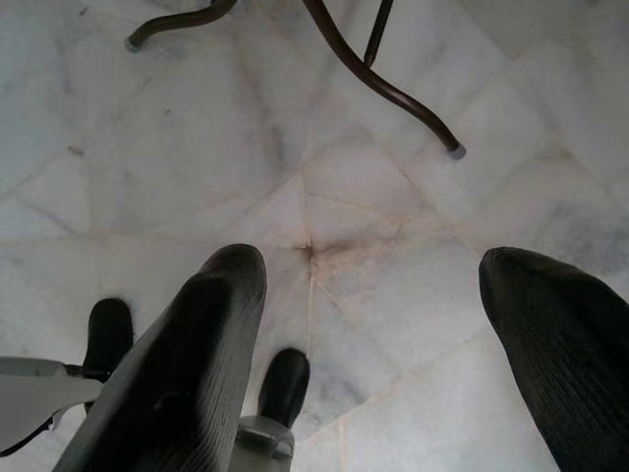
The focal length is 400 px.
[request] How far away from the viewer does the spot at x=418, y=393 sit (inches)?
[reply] ~25 in.
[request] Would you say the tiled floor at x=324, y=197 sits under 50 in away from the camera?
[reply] Yep.
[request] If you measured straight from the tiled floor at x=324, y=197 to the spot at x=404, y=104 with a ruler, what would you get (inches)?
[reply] ~8 in.
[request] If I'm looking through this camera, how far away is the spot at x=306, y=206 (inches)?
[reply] ~27 in.
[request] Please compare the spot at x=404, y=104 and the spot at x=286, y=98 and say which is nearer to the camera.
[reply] The spot at x=404, y=104.
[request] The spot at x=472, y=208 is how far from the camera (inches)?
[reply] ~27 in.
